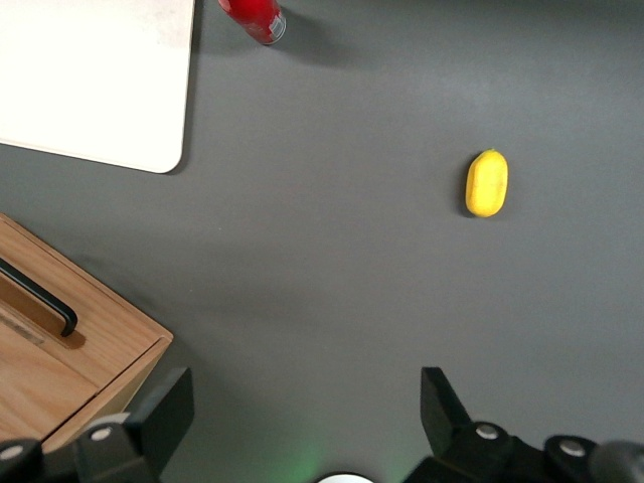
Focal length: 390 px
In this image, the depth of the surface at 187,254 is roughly 58.2cm.
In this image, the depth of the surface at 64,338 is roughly 48.2cm.
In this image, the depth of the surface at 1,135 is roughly 55.8cm.
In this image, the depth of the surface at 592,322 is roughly 56.5cm.
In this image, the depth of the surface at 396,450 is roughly 63.7cm.
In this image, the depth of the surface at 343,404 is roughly 62.3cm.
